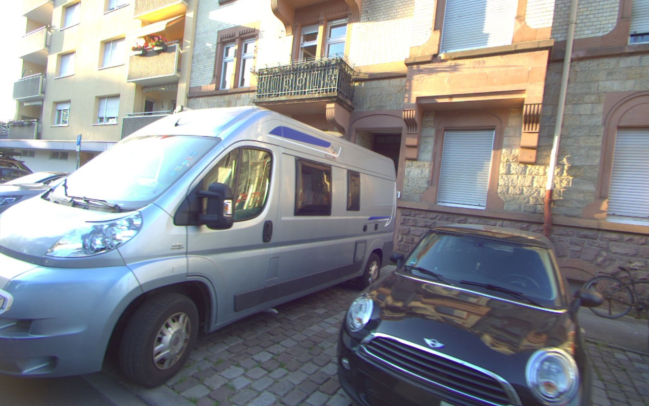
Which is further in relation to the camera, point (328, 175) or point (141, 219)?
point (328, 175)

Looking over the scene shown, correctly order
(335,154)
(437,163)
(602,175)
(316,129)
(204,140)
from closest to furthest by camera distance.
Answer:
(204,140) < (316,129) < (335,154) < (602,175) < (437,163)

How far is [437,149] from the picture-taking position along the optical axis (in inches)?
326

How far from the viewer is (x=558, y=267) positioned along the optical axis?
115 inches

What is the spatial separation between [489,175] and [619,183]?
2323 mm

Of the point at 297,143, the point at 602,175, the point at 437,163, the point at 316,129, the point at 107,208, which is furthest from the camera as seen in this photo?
the point at 437,163

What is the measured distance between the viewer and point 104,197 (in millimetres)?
2849

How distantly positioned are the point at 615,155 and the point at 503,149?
6.56 ft

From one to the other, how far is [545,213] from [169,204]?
23.9 feet

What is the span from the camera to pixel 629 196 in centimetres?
653

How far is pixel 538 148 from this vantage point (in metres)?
7.16

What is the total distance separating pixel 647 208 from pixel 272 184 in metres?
7.32

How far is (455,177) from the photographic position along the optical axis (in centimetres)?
820

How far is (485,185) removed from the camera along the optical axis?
7.84 meters

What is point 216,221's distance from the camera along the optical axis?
103 inches

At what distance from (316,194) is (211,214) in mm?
2207

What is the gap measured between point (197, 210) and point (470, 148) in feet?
23.5

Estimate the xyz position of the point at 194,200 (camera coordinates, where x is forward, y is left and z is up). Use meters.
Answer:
(2.68, 1.06, 0.09)

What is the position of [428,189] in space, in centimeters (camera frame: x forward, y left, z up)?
(835, -256, 54)

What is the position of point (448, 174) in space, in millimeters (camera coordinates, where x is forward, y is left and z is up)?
(8297, -3050, 900)

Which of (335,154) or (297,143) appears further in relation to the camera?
(335,154)

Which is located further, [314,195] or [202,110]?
[314,195]

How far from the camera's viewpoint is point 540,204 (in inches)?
280
